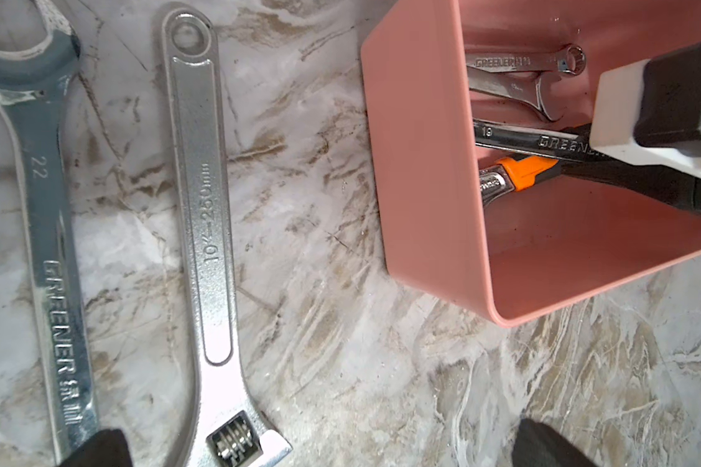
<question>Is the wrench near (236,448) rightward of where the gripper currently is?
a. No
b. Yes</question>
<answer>a</answer>
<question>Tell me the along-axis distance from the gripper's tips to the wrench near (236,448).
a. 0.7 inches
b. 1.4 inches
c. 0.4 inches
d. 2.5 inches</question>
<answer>d</answer>
